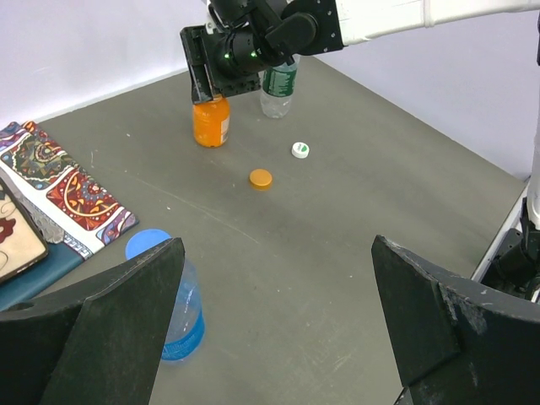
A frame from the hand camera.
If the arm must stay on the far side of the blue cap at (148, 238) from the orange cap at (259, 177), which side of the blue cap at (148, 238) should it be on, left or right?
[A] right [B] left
[B] left
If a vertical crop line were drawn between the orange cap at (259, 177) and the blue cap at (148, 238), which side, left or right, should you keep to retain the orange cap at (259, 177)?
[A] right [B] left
[A] right
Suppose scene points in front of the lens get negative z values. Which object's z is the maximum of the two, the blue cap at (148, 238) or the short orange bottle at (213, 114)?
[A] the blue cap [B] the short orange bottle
[A] the blue cap
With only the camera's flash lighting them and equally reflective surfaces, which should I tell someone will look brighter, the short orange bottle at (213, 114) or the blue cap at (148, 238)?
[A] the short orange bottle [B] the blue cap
[B] the blue cap
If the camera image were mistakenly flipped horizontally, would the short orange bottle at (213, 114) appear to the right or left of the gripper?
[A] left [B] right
[B] right
